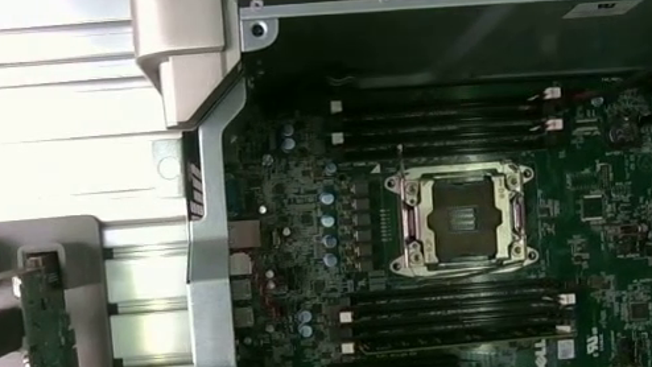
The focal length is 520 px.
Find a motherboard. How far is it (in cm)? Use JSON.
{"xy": [449, 252], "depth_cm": 35.3}
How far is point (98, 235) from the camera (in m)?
0.367
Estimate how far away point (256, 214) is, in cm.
35.2
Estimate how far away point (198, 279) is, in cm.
20.4
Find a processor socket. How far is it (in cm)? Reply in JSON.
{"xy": [461, 210], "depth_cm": 35.2}
